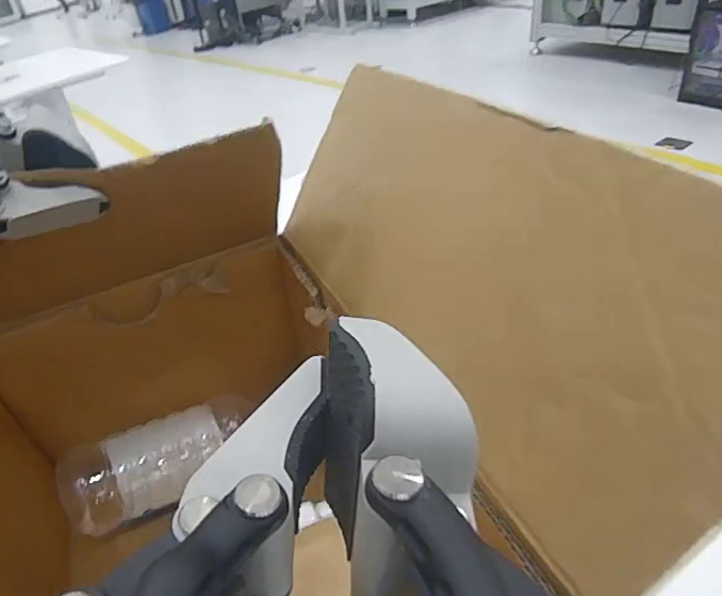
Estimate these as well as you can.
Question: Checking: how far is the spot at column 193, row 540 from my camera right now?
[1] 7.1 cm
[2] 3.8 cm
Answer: 1

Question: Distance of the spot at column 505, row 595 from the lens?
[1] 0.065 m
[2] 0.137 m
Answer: 1

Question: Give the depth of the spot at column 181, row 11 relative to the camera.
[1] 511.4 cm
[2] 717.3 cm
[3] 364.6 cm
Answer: 1

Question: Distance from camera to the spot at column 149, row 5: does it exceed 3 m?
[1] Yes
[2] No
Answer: 1

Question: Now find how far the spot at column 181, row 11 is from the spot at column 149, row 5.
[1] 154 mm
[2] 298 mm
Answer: 2

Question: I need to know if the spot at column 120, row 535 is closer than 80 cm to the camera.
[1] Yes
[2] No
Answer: 1

